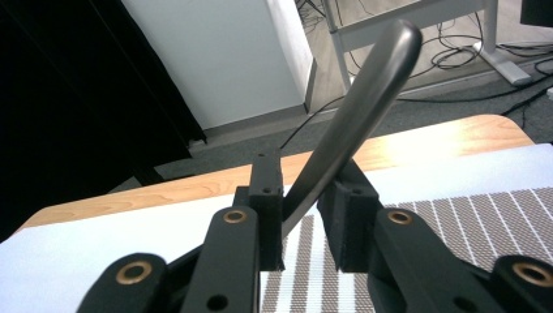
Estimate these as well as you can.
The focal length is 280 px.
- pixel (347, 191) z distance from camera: 7.7 centimeters
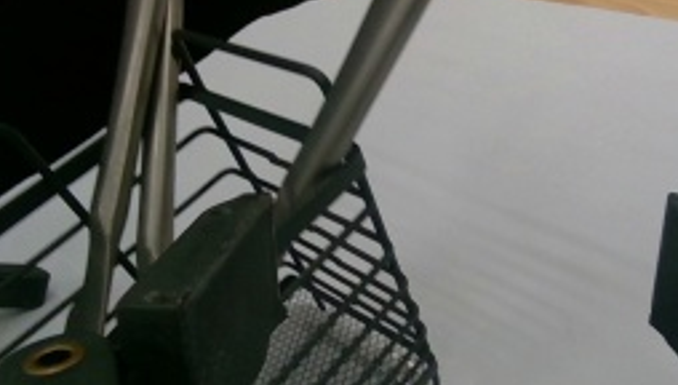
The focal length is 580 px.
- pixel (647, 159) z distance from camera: 27.8 centimeters
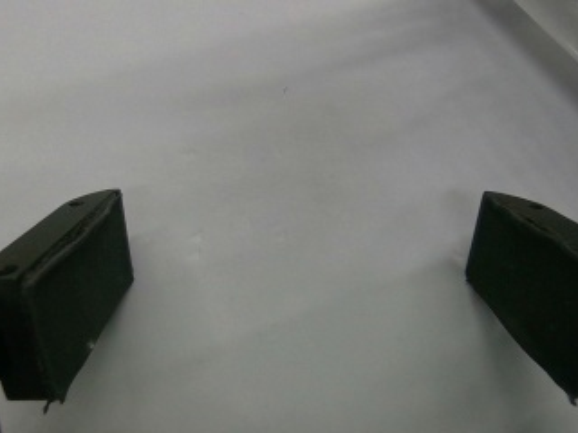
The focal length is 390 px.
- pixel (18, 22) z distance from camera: 16.8 centimeters
